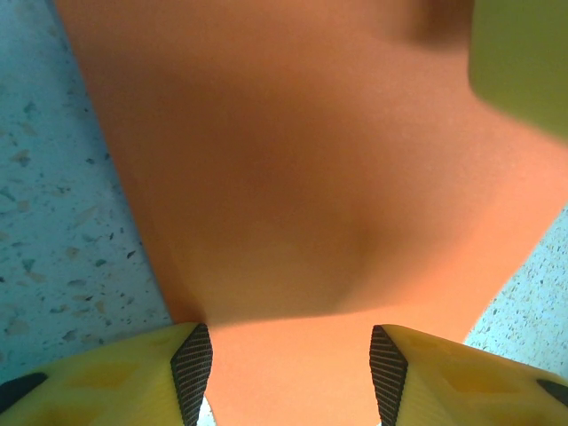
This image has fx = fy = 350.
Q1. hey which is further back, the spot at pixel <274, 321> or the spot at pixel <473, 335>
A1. spot at pixel <473, 335>

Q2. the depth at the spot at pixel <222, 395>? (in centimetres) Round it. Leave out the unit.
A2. 10

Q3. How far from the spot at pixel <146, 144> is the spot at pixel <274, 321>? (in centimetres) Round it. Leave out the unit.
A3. 6

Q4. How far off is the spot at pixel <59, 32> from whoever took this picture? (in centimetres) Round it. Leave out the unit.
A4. 6

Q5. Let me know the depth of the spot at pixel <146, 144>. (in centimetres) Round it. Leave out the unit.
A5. 7

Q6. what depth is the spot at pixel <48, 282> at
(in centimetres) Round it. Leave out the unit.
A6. 7

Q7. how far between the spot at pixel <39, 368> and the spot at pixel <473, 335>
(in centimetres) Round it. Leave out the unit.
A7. 19

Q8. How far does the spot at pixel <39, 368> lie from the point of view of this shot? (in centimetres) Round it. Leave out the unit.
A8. 6

